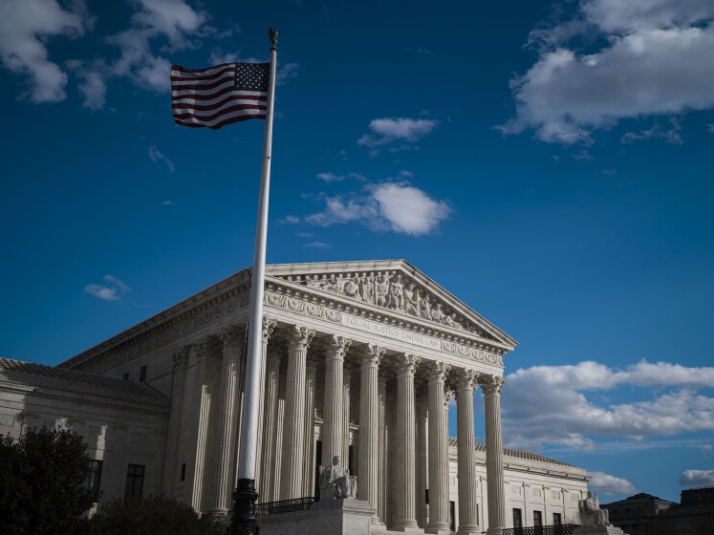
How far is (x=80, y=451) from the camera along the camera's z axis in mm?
27244

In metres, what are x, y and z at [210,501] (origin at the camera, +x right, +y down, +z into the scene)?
(-7.47, 11.95, 39.74)

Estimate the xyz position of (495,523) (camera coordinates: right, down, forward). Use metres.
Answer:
(8.58, 15.83, 48.16)

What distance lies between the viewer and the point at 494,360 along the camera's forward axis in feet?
174

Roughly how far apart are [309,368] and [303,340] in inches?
184

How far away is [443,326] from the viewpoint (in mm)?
49972

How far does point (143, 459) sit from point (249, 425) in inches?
1082

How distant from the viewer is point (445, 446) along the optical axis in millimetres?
49252

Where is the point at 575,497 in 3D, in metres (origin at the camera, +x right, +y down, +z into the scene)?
(21.35, 22.43, 75.89)

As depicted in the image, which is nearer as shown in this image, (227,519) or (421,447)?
(227,519)

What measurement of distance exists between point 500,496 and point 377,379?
1146 centimetres

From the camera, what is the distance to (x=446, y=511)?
46721 mm

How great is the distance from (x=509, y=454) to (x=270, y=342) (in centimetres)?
3558

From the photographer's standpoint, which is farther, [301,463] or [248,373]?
[301,463]

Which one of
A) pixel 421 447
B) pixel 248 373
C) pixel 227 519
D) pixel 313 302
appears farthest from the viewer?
pixel 421 447

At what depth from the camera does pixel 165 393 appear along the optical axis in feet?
153

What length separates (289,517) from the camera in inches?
1393

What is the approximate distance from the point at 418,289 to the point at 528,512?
30.8 meters

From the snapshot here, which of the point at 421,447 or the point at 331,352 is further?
the point at 421,447

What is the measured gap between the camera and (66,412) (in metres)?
42.5

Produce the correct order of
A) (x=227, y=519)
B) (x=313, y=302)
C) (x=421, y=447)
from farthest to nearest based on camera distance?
(x=421, y=447) > (x=313, y=302) > (x=227, y=519)

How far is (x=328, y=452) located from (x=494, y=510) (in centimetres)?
1358

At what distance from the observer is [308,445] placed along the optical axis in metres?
45.0
